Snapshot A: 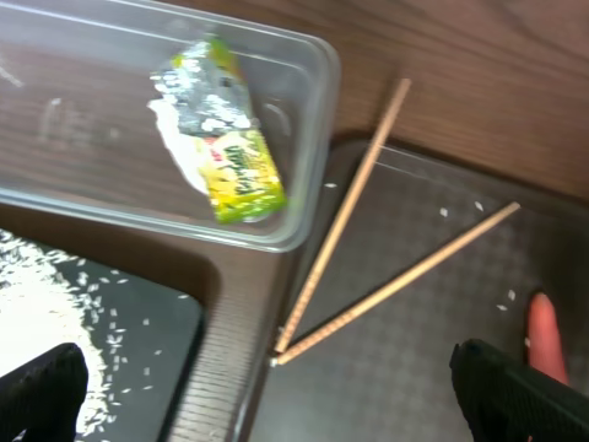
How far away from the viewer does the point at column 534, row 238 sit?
35.1 centimeters
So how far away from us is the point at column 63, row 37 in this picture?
29.8 centimeters
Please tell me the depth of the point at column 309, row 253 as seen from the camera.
32.8 centimeters
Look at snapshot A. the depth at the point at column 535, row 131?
35.6 centimeters
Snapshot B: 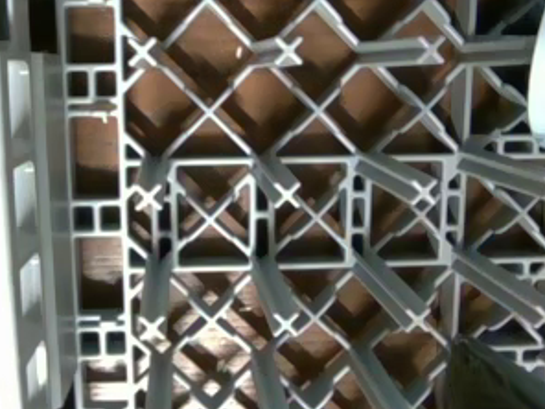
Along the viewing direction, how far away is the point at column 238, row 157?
29.9 centimeters
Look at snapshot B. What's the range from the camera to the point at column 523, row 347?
34.2 centimeters
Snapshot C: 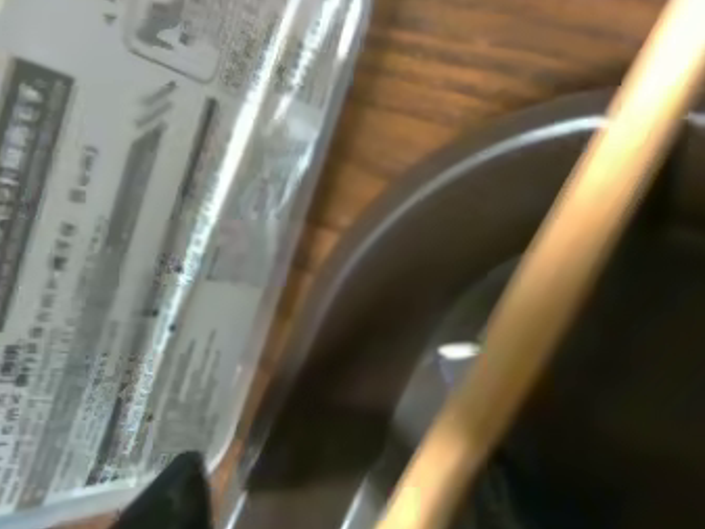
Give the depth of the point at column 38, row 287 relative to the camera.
8.2 centimeters
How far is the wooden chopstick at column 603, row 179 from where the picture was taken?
7.2 centimeters
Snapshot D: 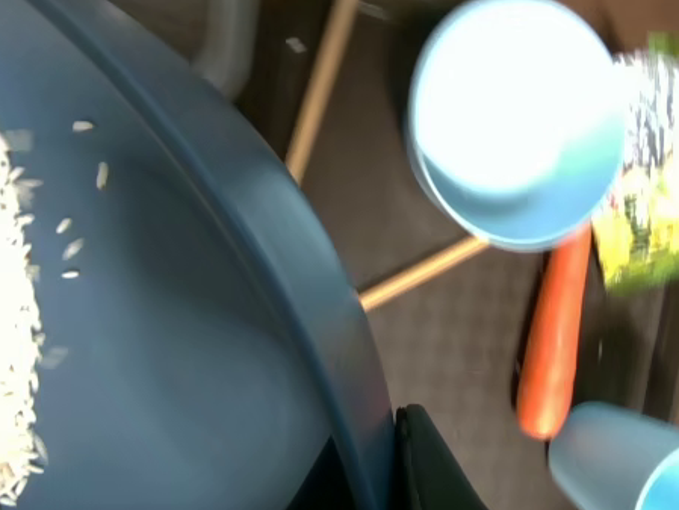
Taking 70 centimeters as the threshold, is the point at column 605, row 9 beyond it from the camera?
nope
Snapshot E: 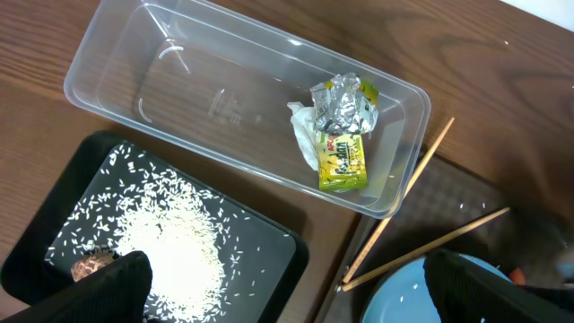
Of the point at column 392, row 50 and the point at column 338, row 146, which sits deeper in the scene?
the point at column 392, row 50
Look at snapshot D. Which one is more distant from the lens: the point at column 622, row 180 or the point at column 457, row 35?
the point at column 622, row 180
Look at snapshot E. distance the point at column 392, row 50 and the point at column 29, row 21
44.9 centimeters
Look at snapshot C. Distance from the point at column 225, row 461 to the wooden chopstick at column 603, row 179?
8.8 centimeters
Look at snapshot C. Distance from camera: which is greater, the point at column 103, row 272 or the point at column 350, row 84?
the point at column 350, row 84
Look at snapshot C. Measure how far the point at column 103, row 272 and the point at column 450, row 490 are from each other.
5.2 centimeters
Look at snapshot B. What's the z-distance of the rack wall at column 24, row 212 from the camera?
23.3 centimeters
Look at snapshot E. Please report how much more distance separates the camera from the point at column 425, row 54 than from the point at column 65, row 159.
5.4 centimeters
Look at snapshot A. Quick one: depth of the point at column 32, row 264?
30.8 centimeters
